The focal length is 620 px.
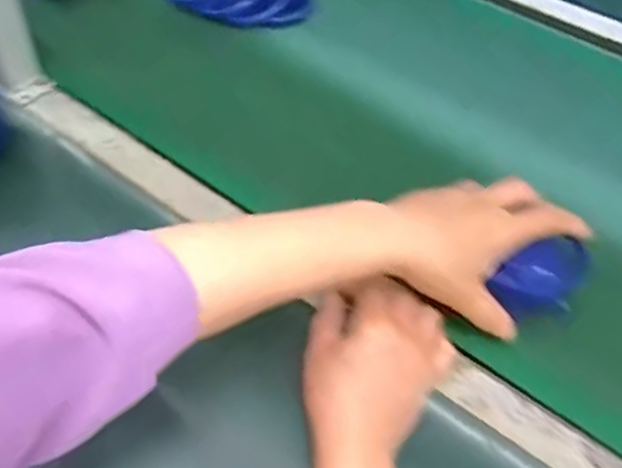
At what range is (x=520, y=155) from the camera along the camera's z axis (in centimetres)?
73.0

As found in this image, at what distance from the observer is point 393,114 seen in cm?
72.2

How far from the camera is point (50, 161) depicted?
52.3 centimetres

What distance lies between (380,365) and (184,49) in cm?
44.3

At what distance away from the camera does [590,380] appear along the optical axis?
0.703 meters

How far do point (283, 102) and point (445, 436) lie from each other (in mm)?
406

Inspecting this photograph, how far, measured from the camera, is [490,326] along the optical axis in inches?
17.97

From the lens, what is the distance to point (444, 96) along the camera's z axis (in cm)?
71.6

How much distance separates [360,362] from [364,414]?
0.103 feet

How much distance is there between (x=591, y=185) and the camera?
71.7 cm

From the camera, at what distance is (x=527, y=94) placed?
0.716 meters

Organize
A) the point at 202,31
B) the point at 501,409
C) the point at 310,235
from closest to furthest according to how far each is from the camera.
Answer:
the point at 310,235, the point at 501,409, the point at 202,31

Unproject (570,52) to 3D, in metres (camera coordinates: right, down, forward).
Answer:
(0.264, -0.194, 0.700)

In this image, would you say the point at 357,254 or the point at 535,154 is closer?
the point at 357,254

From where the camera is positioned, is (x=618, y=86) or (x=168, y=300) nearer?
(x=168, y=300)

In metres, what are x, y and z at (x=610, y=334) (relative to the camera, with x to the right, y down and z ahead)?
(0.289, 0.095, 0.706)

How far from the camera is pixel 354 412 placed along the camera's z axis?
0.412 metres

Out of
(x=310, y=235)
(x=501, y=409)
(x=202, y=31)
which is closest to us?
(x=310, y=235)

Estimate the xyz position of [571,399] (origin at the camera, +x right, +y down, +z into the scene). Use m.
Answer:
(0.249, 0.160, 0.703)

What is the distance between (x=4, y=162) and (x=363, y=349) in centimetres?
33.7

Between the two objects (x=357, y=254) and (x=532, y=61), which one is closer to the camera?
(x=357, y=254)

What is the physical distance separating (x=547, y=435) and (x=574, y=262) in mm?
118

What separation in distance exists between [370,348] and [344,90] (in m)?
0.366
